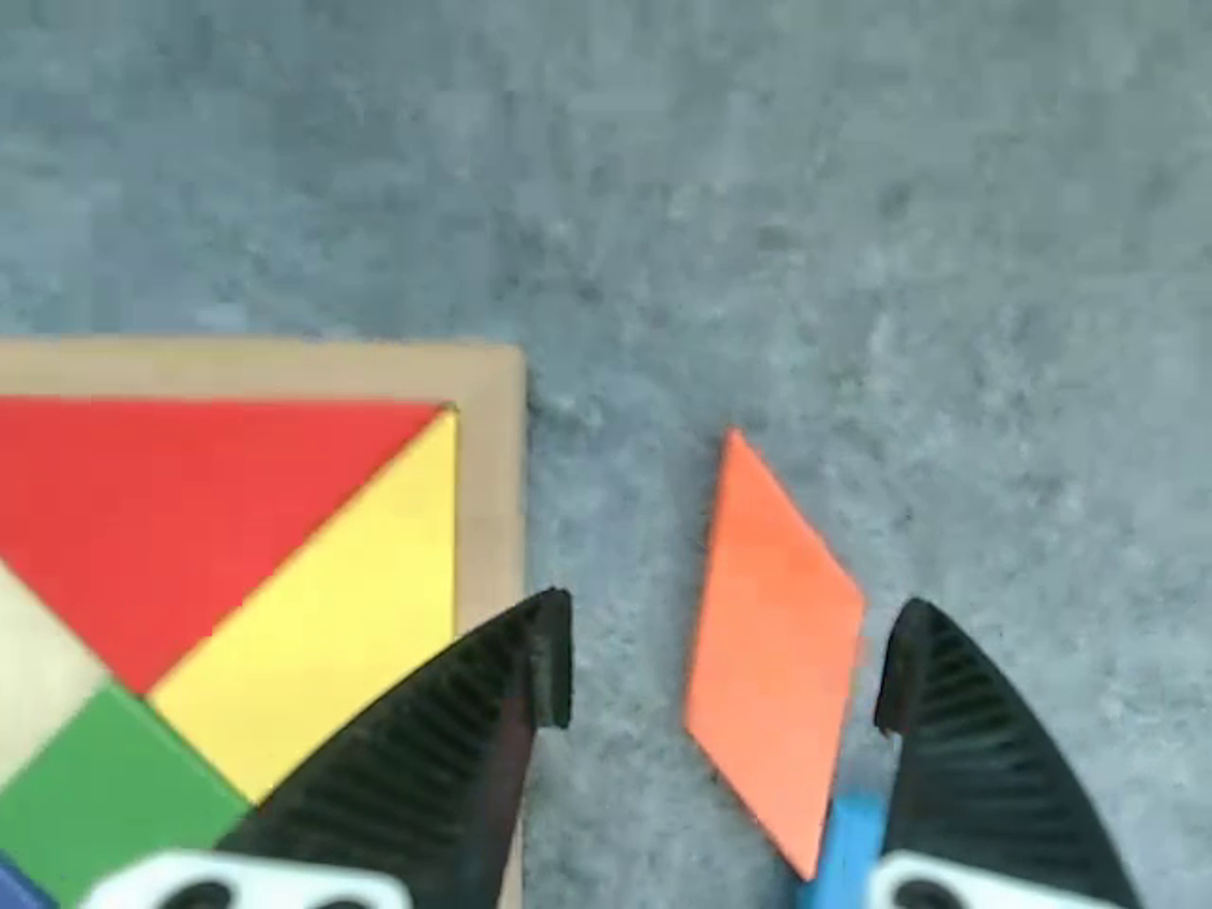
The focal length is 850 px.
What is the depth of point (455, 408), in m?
0.138
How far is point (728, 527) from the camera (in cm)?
13.9
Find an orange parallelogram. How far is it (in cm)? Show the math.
Pixel: (775, 654)
Edge pixels: (694, 643), (855, 666)
Span in pixels = sqrt((855 - 694)**2 + (666 - 643)**2) = 163 px
Actual span ~ 2.7 cm
Depth = focal length * actual span / span in pixels = 850 * 2.7 / 163 = 14.1 cm
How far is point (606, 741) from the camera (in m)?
0.150
